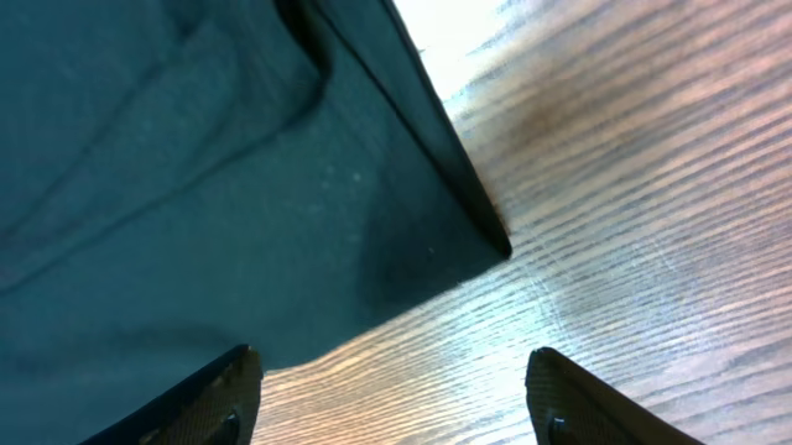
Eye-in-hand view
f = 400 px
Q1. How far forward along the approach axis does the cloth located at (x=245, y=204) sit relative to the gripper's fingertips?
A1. 9.2 cm

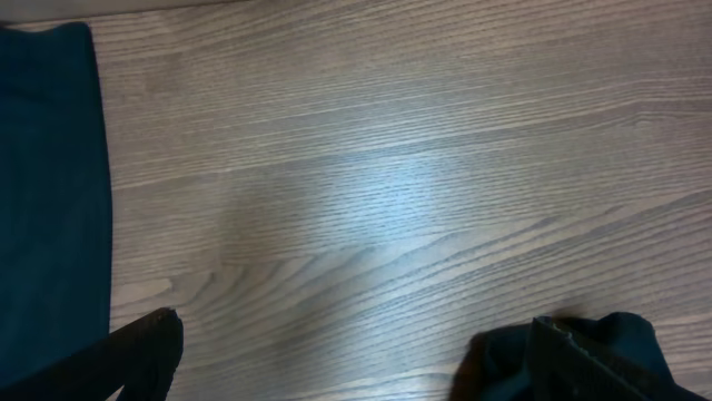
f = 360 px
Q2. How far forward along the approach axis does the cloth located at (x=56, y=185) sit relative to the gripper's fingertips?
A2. 21.9 cm

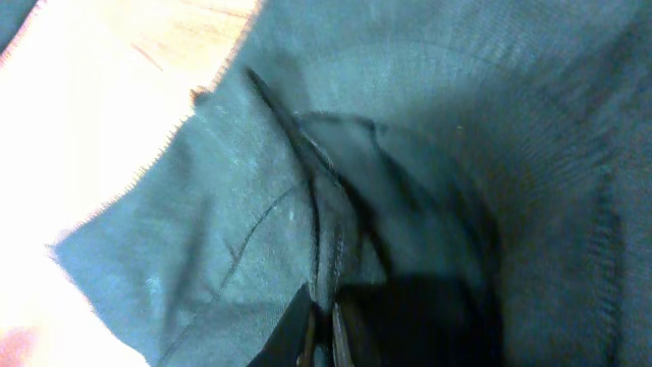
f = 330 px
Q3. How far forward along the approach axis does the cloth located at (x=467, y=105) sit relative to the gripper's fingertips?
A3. 6.5 cm

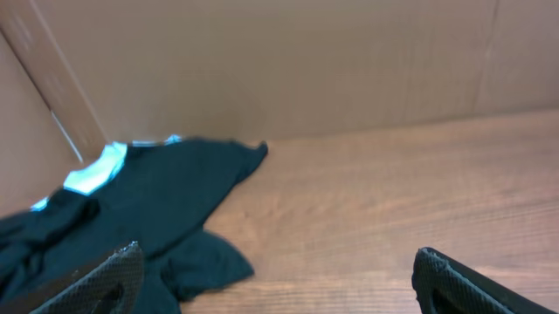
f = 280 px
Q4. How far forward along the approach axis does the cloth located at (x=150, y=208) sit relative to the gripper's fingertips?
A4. 27.2 cm

